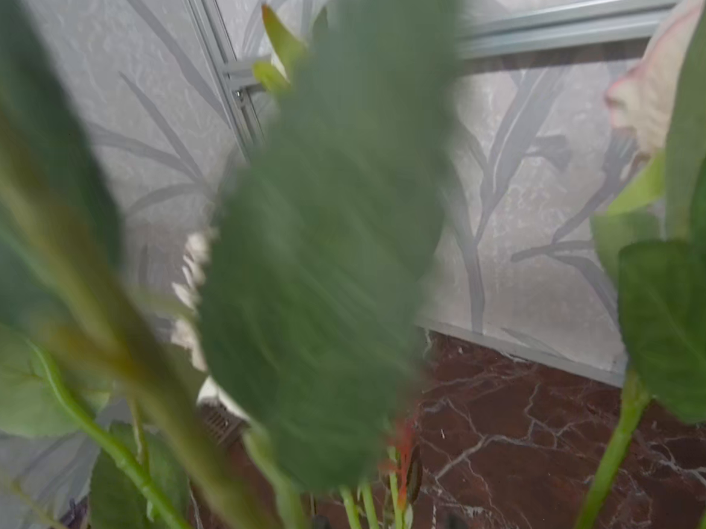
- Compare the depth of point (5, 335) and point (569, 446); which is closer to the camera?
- Point (5, 335)
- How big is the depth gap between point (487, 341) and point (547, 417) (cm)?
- Roughly 14.2 cm
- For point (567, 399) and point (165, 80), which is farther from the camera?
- Point (165, 80)
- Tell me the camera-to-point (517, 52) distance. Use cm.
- Roughly 42.5 cm
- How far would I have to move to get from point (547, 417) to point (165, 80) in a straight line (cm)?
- Roughly 69.4 cm
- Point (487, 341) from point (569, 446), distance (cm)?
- Roughly 20.0 cm
